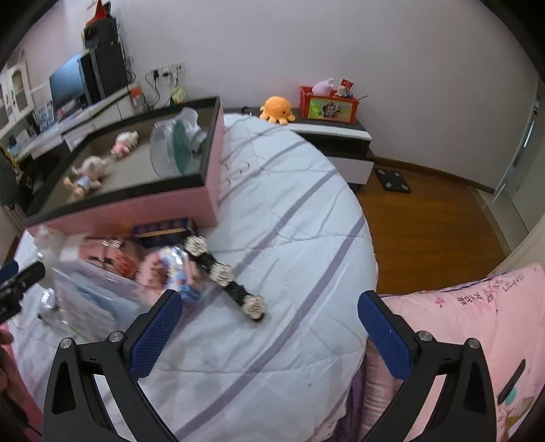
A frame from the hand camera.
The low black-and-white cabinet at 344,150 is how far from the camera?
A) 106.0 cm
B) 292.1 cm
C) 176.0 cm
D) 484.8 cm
A
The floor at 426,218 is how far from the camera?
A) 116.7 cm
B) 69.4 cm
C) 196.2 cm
A
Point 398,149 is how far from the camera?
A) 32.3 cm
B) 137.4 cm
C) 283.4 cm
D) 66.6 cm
B
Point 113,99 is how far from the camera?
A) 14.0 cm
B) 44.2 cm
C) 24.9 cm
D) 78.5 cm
D
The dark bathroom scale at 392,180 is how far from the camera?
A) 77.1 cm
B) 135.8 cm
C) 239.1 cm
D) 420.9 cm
B
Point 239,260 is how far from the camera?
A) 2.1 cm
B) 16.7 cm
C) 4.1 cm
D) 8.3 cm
B
